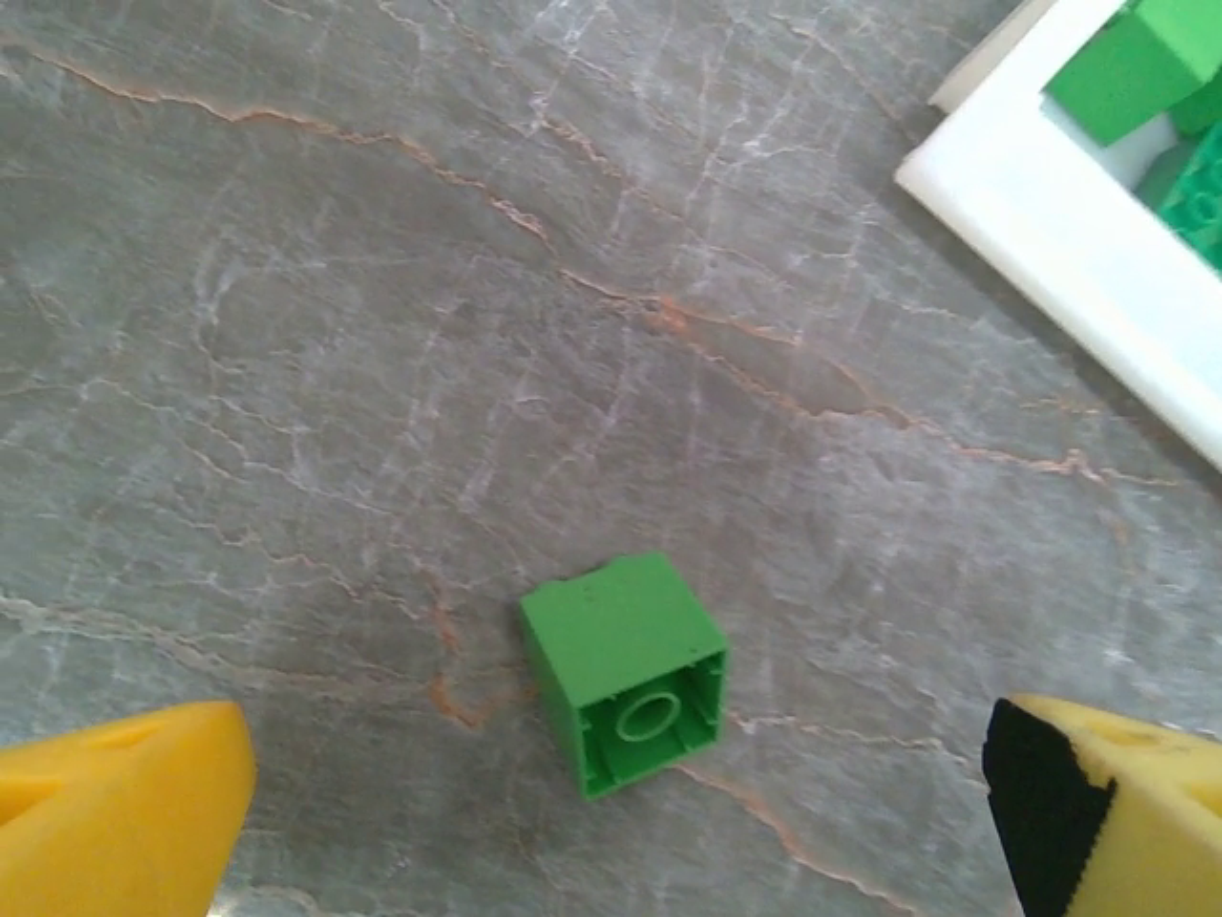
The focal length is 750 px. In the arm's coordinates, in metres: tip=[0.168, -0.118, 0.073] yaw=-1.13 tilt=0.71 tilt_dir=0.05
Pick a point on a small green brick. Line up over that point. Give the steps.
Small green brick: at (629, 669)
Where the gripper would land: (514, 689)
Gap right in the image ≈ 0.017 m
Gap up in the image ≈ 0.005 m
Image right, in the arm's axes = (cos(yaw), sin(yaw)) = (cos(-1.13), sin(-1.13)) = (0.427, -0.904)
Image up, in the arm's axes = (-sin(yaw), cos(yaw)) = (0.904, 0.427)
Move = gap right · image right + gap up · image up = 0.017 · (0.427, -0.904) + 0.005 · (0.904, 0.427) = (0.012, -0.013) m
New position = tip + move = (0.168, -0.118) + (0.012, -0.013) = (0.180, -0.131) m
Distance to move = √(0.012² + (-0.013)²) = 0.018 m
Lined up already (within 0.02 m)? 0.018 < 0.02, so yes
